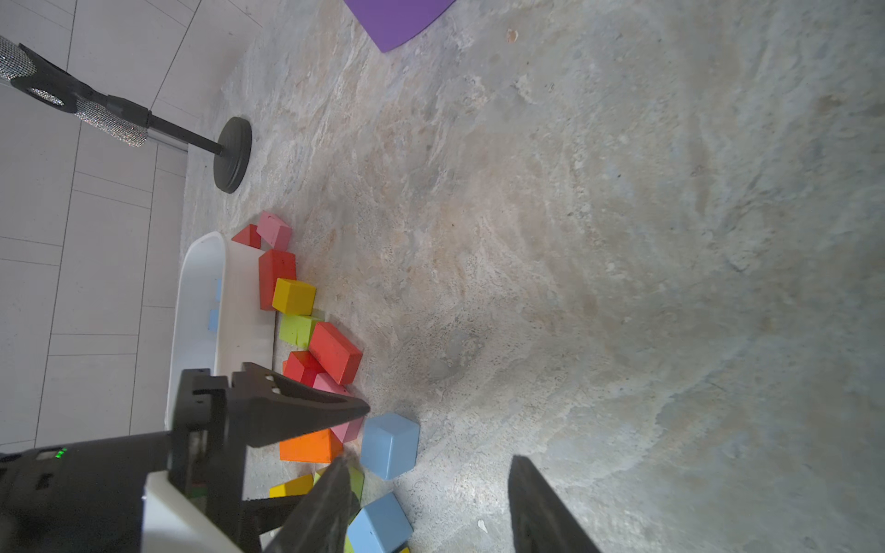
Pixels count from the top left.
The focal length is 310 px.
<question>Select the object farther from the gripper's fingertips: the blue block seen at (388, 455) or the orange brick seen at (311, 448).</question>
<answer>the orange brick</answer>
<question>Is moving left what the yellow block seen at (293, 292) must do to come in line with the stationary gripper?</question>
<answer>no</answer>
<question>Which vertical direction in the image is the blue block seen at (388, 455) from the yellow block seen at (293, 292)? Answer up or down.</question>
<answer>down</answer>
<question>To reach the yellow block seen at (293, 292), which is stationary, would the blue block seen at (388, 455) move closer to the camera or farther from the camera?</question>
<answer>farther</answer>
